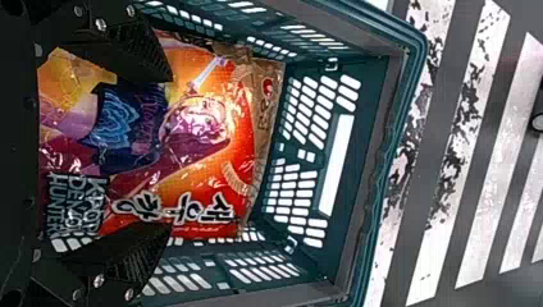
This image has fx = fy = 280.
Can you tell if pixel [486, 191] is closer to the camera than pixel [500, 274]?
yep
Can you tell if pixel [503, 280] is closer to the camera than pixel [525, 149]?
nope
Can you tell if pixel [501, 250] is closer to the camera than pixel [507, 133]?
nope
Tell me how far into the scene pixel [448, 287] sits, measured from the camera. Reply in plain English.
Seen from the camera, pixel [448, 287] lies at a depth of 2.40 meters.
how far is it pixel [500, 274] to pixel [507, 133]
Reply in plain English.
The 3D distance between pixel [500, 274] and pixel [507, 133] comes to 1.65 meters.
